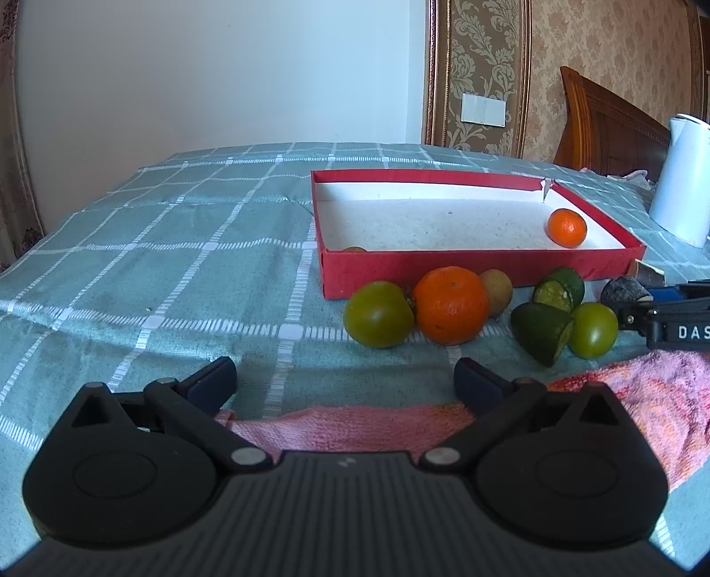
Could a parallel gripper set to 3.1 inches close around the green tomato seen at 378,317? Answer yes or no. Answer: Yes.
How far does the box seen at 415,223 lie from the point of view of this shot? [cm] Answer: Approx. 30.2 centimeters.
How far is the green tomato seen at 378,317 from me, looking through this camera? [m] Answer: Approx. 0.157 meters.
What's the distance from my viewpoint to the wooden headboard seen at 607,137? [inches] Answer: Approx. 37.5 inches.
